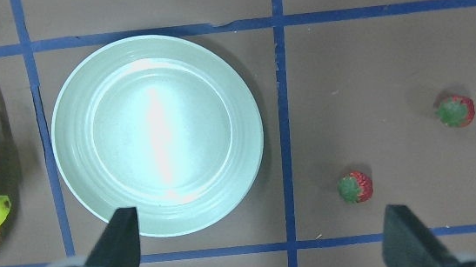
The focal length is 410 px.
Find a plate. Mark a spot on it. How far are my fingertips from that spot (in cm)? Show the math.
Where the fingertips would meet: pixel (260, 214), depth ≈ 15.9 cm
Plate: pixel (157, 130), depth ≈ 40.0 cm
Ahead = object depth − fingertip depth = 40.0 − 15.9 = 24.1 cm
Right of the fingertips ≈ -8.4 cm
Down from the fingertips ≈ -2.5 cm
Total distance = √(ahead² + right² + down²) = √(24.1² + (-8.4)² + (-2.5)²) = 25.6 cm
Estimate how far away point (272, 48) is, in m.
0.386
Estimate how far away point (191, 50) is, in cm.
36.7
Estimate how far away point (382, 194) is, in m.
0.424
